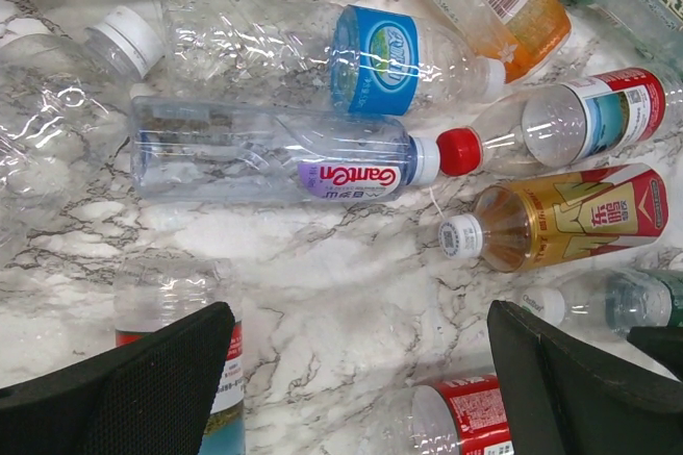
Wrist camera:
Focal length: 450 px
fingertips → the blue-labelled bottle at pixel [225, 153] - 18.0 cm
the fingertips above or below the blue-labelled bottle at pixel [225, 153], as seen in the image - below
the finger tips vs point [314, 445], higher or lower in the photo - higher
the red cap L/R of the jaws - right
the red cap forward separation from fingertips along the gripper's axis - 17.1 cm
